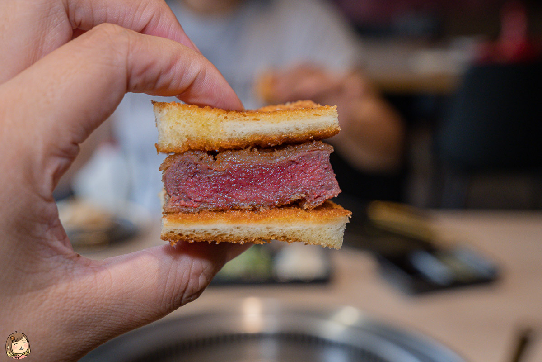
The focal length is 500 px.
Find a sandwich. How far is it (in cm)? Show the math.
Pixel: (249, 174)
Edge pixels: (162, 163), (338, 185)
Size in the image = √((338 − 162)² + (185 − 163)²) = 177 px
Physical size ≈ 5.0 cm
Depth = focal length × physical size ÷ size in the image = 500 × 5.0 ÷ 177 = 14.1 cm
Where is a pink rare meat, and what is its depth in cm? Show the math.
Pixel: (249, 179)
Edge pixels: (164, 184), (333, 174)
Size in the image = √((333 − 164)² + (184 − 174)²) = 169 px
Physical size ≈ 4.9 cm
Depth = focal length × physical size ÷ size in the image = 500 × 4.9 ÷ 169 = 14.5 cm
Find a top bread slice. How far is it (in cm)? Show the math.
Pixel: (240, 126)
Edge pixels: (157, 128), (338, 121)
Size in the image = √((338 − 157)² + (128 − 121)²) = 181 px
Physical size ≈ 5.0 cm
Depth = focal length × physical size ÷ size in the image = 500 × 5.0 ÷ 181 = 13.8 cm
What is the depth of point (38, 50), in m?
0.13
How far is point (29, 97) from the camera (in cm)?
10.2
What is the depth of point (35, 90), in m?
0.10
